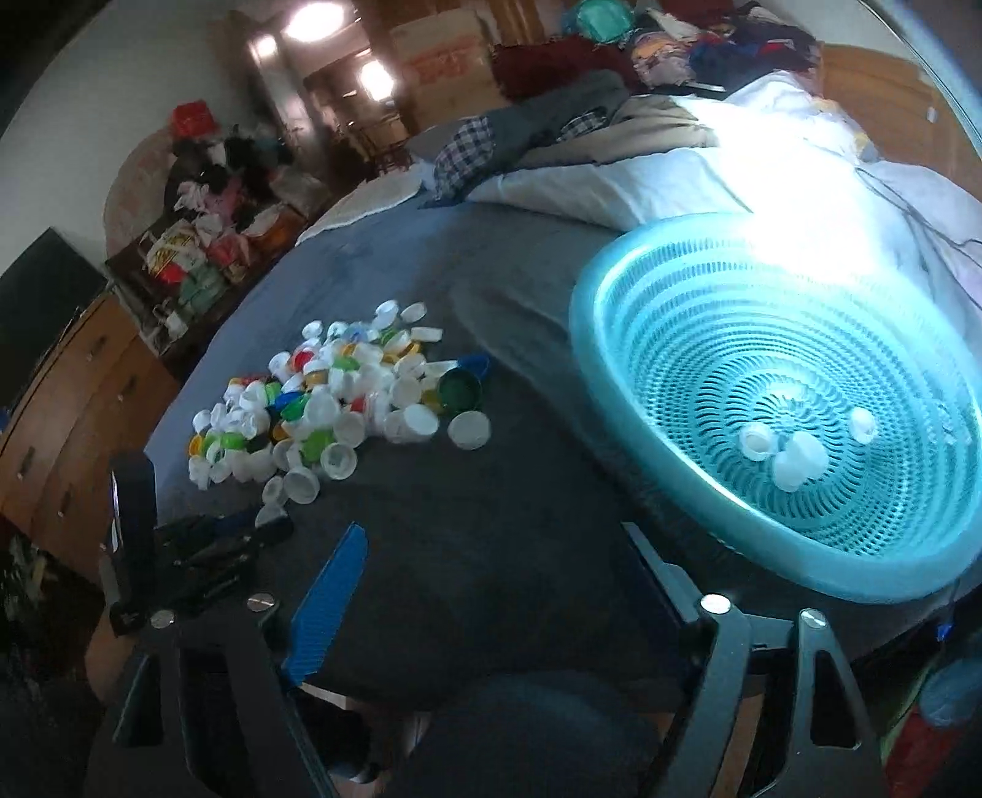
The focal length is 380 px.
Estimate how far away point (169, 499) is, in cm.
38.1
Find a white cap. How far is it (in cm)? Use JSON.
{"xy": [468, 430], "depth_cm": 31.8}
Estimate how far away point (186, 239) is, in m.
1.125
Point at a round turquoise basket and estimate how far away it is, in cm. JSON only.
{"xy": [711, 325], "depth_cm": 32.5}
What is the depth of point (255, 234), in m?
1.384
